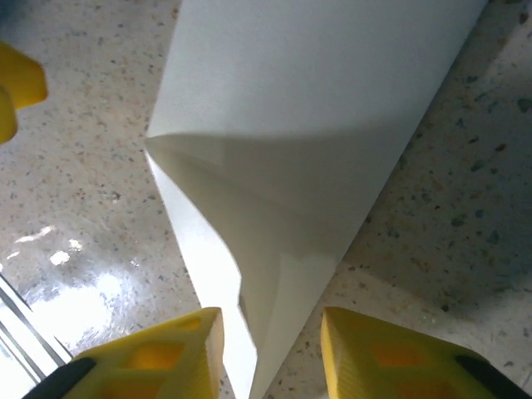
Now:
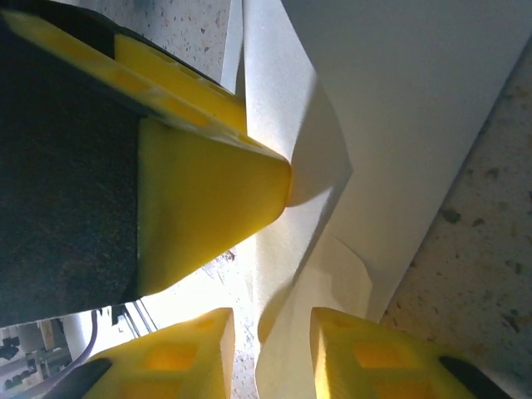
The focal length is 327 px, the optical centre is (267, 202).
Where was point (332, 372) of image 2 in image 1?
on the gripper
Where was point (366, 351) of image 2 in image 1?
on the gripper
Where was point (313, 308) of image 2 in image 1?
on the gripper
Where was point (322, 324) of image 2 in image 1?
on the gripper
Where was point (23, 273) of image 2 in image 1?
out of view
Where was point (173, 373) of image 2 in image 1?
on the gripper
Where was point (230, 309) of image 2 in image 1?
on the gripper
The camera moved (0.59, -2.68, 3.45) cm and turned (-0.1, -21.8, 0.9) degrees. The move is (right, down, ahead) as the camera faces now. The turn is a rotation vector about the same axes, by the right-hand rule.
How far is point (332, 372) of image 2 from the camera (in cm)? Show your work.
Match in image 1: it moves with the camera, so can't triangulate
Estimated depth ≈ 6.4 cm
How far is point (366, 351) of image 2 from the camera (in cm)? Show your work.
Match in image 1: it moves with the camera, so can't triangulate
Estimated depth ≈ 7.0 cm
